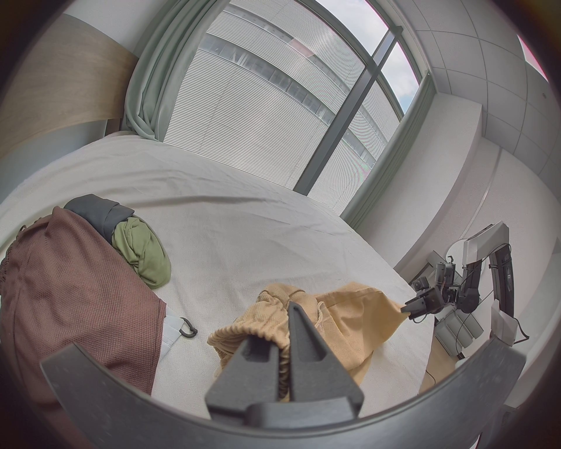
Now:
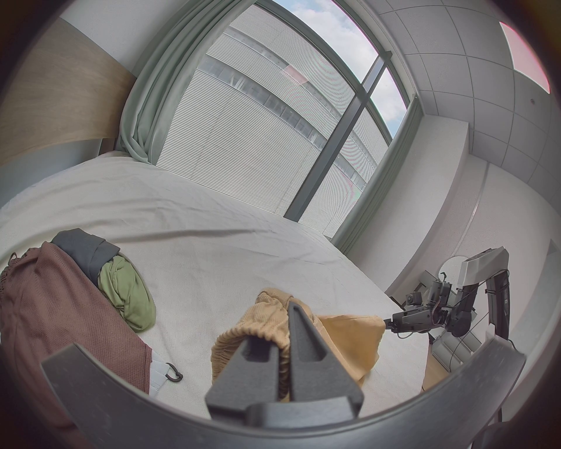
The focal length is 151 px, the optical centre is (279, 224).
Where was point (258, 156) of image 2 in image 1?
[266, 129]
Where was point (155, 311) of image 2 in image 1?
[170, 267]
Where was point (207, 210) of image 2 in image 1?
[217, 180]
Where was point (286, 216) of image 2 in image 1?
[295, 189]
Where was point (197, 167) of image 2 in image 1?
[205, 142]
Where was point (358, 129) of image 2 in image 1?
[368, 104]
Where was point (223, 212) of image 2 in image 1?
[234, 183]
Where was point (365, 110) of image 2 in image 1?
[375, 84]
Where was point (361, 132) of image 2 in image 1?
[371, 108]
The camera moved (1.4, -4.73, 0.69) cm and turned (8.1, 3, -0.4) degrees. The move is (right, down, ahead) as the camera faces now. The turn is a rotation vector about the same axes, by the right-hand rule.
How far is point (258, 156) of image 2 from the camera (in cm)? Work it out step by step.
Same point in image 1: (266, 129)
Lens distortion: too large to triangulate
Depth by eye ≈ 117.7 cm
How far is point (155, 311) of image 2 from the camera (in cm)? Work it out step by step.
Same point in image 1: (170, 267)
Lens distortion: too large to triangulate
Depth by eye ≈ 19.5 cm
